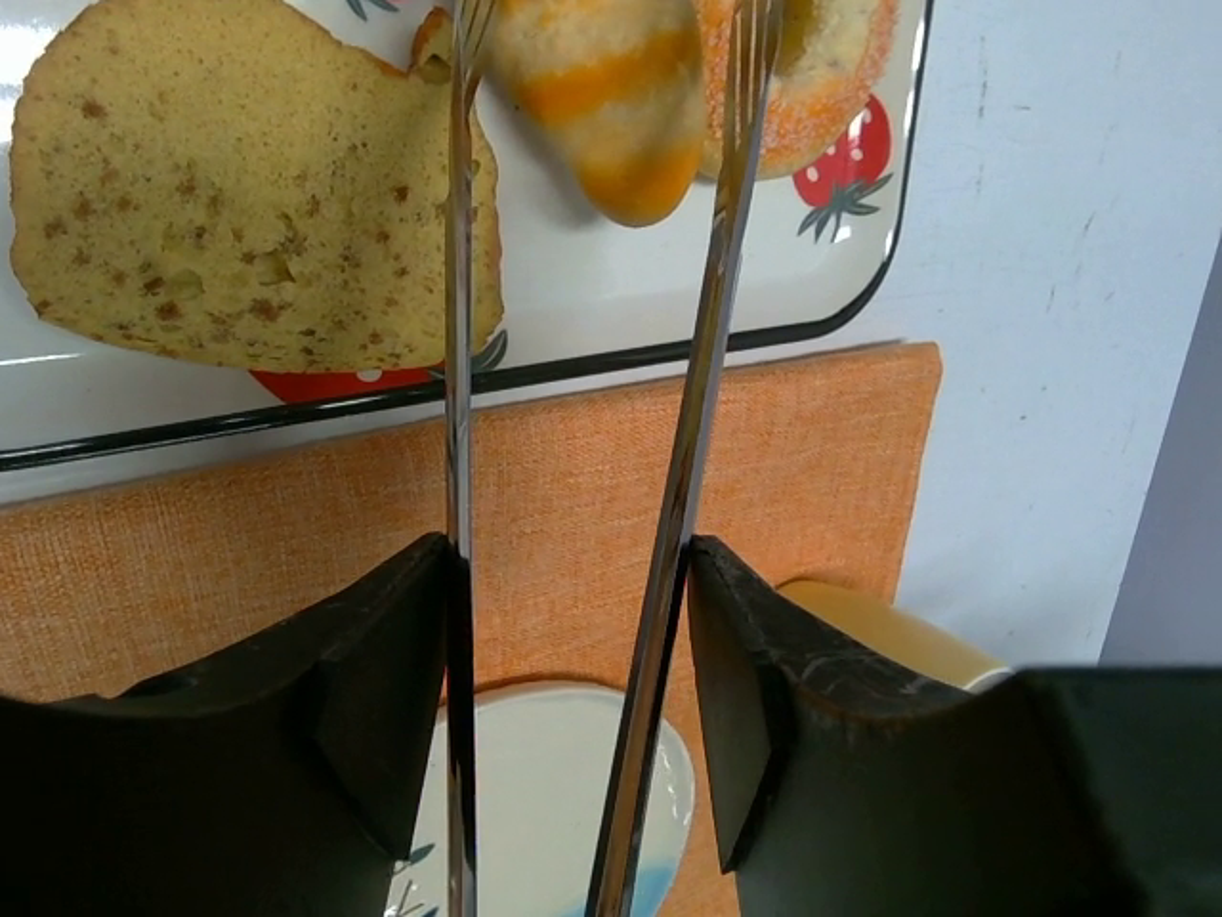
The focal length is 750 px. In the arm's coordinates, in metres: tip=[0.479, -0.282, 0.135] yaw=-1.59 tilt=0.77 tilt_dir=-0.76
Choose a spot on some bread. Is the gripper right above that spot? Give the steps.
Bread: at (611, 96)
Where the gripper would land: (392, 421)
Error right in the picture: about 0.052 m
Error up in the picture: about 0.091 m
Picture right, in the arm's axes = (cos(yaw), sin(yaw)) = (cos(-1.59), sin(-1.59)) = (-0.019, -1.000)
Picture up, in the arm's axes = (-sin(yaw), cos(yaw)) = (1.000, -0.019)
Move = error right * picture right + error up * picture up = 0.052 * (-0.019, -1.000) + 0.091 * (1.000, -0.019) = (0.090, -0.054) m
Goal = tip + move = (0.479, -0.282) + (0.090, -0.054) = (0.569, -0.336) m
Length of the move = sqrt(0.090^2 + (-0.054)^2) = 0.105 m
Lined up (within 0.02 m)? 0.105 >= 0.02, so no
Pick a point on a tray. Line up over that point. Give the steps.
Tray: at (573, 363)
Where the gripper would land: (392, 421)
Error right in the picture: about 0.061 m
Error up in the picture: about 0.013 m
Picture right, in the arm's axes = (cos(yaw), sin(yaw)) = (cos(-1.59), sin(-1.59)) = (-0.019, -1.000)
Picture up, in the arm's axes = (-sin(yaw), cos(yaw)) = (1.000, -0.019)
Move = error right * picture right + error up * picture up = 0.061 * (-0.019, -1.000) + 0.013 * (1.000, -0.019) = (0.012, -0.061) m
Goal = tip + move = (0.479, -0.282) + (0.012, -0.061) = (0.491, -0.343) m
Length of the move = sqrt(0.012^2 + (-0.061)^2) = 0.062 m
Lined up already (within 0.02 m)? 0.062 >= 0.02, so no
